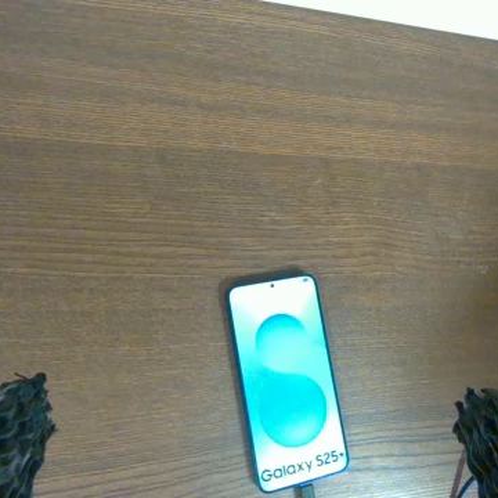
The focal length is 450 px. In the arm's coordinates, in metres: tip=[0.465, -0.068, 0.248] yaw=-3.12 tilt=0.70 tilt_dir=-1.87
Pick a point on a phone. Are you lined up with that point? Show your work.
Phone: at (277, 317)
Where the gripper would land if lowered straight down: (173, 360)
Gap right in the picture ≈ 0.080 m
Gap up in the picture ≈ 0.033 m
Picture right, in the arm's axes = (cos(yaw), sin(yaw)) = (cos(-3.12), sin(-3.12)) = (-1.000, -0.022)
Picture up, in the arm's axes = (-sin(yaw), cos(yaw)) = (0.022, -1.000)
Move = gap right × picture right + gap up × picture up = 0.080 × (-1.000, -0.022) + 0.033 × (0.022, -1.000) = (-0.079, -0.035) m
New position = tip + move = (0.465, -0.068) + (-0.079, -0.035) = (0.386, -0.103) m
Length of the move = √((-0.079)² + (-0.035)²) = 0.086 m
Lined up (within 0.02 m)? 0.086 ≥ 0.02, so no
